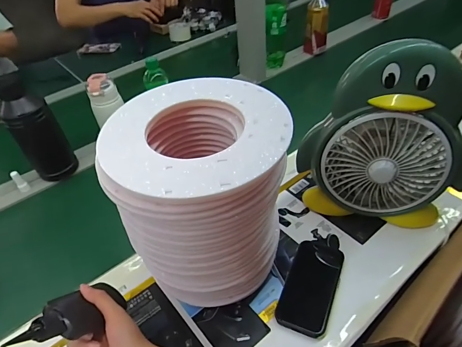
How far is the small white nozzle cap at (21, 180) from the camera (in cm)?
70.0
